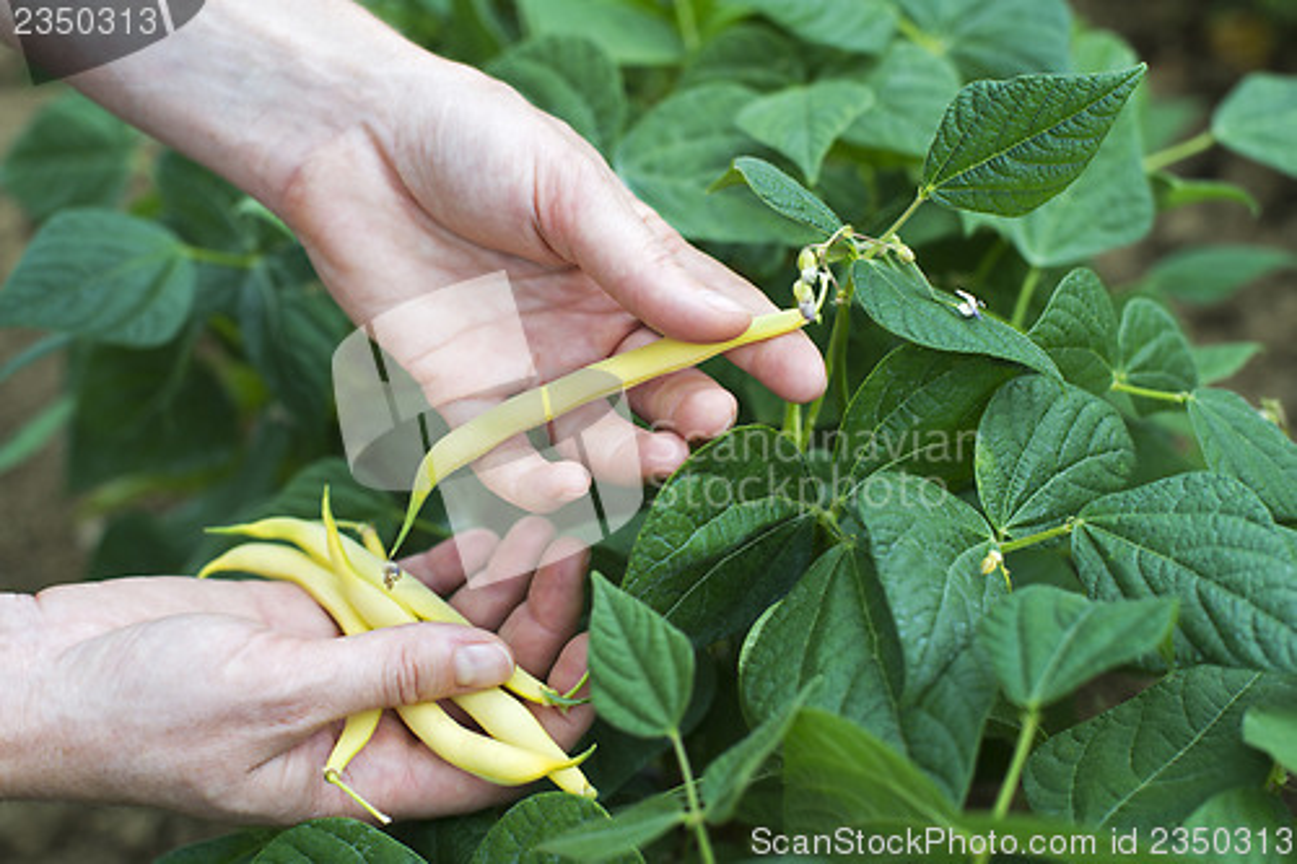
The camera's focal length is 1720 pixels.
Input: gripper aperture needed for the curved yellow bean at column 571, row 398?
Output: Approx. 0.9 centimetres.
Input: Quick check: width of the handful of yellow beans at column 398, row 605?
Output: Approx. 5.9 centimetres.
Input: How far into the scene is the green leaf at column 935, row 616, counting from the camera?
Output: Approx. 39.6 centimetres.
